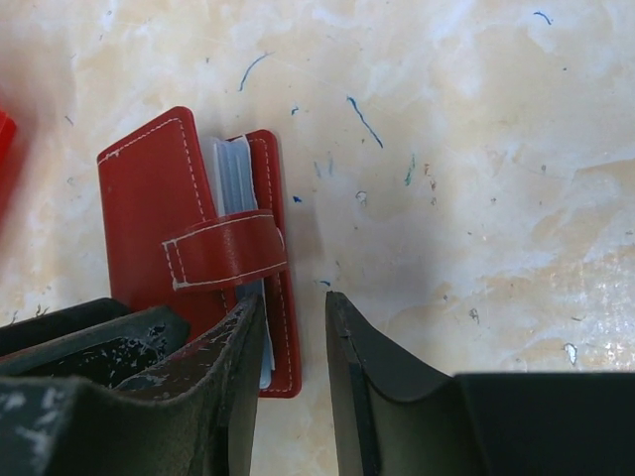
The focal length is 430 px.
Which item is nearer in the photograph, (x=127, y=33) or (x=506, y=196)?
(x=506, y=196)

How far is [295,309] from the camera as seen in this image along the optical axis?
0.166 metres

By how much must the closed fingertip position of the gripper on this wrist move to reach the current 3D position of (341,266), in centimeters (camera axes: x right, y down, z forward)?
(1.6, -1.1, 1.3)

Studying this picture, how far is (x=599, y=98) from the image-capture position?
136 millimetres

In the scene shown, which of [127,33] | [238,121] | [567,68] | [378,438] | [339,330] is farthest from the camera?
[127,33]

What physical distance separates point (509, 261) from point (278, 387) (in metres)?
0.093

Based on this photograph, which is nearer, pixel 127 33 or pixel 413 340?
pixel 413 340

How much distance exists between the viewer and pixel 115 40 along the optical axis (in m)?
0.205

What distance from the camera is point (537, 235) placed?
0.140 m

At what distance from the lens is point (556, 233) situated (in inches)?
5.44

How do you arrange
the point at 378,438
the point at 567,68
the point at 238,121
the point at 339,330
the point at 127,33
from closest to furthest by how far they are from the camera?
the point at 378,438
the point at 339,330
the point at 567,68
the point at 238,121
the point at 127,33

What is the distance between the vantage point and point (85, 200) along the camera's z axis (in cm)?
20.7

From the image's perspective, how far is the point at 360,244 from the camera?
16.0cm

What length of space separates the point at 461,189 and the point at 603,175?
42 millimetres

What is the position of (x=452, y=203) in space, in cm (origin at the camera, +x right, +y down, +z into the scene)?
(4.7, -1.2, 14.9)

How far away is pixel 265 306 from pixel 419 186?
2.81 inches

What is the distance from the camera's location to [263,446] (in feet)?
0.554

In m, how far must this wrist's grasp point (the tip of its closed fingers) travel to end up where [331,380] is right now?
0.031

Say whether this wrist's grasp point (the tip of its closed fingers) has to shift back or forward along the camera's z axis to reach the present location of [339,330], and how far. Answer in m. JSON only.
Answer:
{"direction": "back", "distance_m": 0.037}

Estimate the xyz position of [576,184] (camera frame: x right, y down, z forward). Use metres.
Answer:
(0.082, -0.017, 0.137)

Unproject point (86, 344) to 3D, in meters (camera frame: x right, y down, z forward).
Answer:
(-0.059, 0.027, 0.107)

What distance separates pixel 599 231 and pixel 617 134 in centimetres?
3.1

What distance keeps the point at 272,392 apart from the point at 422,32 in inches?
5.69

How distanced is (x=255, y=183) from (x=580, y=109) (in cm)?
11.4

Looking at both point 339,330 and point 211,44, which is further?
point 211,44

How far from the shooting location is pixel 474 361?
14.4 centimetres

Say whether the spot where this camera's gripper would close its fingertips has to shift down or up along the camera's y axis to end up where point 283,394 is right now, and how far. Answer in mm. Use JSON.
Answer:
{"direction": "down", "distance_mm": 37}
